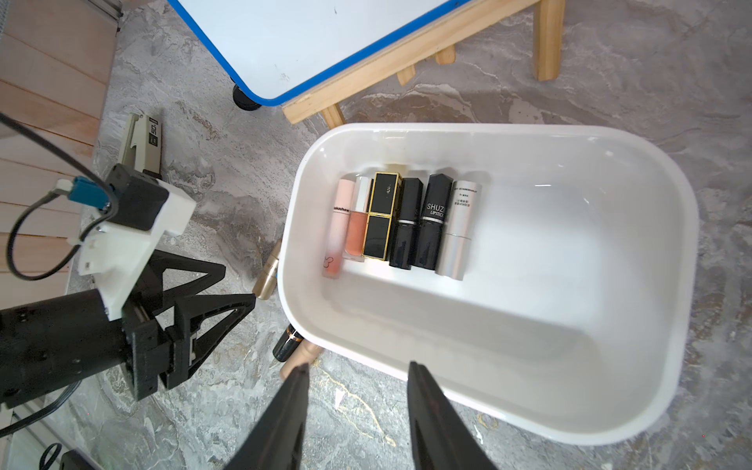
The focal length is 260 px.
- Is the lipstick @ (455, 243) placed to the left of the hand?
- no
- To open up space between the gripper and the pale pink gloss, which way should the gripper move sideways?
- right
